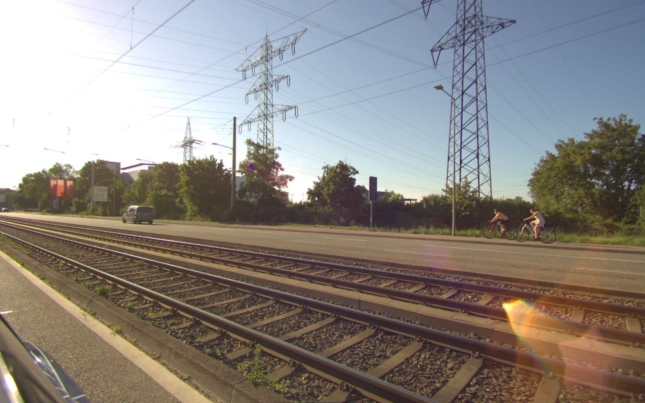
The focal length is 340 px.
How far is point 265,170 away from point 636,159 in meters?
29.8

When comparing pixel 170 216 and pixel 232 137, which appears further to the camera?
pixel 170 216

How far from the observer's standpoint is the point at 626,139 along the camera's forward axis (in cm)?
2331

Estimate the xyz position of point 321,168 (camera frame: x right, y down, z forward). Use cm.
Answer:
(41, -271, 2967)

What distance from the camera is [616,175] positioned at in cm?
2250

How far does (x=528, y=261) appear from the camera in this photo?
1008 centimetres

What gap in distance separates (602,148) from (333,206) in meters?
20.4

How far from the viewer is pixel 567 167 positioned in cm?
2372

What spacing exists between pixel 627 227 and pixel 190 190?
37.3 metres

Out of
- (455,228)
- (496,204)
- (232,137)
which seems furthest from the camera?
(232,137)

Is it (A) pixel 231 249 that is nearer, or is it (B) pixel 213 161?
(A) pixel 231 249

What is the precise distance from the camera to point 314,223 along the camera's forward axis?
1189 inches

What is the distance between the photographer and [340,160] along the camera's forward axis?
1179 inches

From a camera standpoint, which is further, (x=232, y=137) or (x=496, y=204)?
(x=232, y=137)

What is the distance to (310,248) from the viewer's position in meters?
13.2

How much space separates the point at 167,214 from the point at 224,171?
521 inches

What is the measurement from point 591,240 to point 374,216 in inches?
530

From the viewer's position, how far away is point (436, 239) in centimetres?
1816

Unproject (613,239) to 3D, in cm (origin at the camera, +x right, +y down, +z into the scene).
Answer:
(1440, 183, 1628)

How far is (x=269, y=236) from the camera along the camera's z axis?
19.0 metres

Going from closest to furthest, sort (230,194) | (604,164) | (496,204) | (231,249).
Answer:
(231,249) < (496,204) < (604,164) < (230,194)

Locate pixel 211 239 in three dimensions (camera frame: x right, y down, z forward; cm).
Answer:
(-537, 191, 1700)

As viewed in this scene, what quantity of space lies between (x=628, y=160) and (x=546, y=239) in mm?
12230
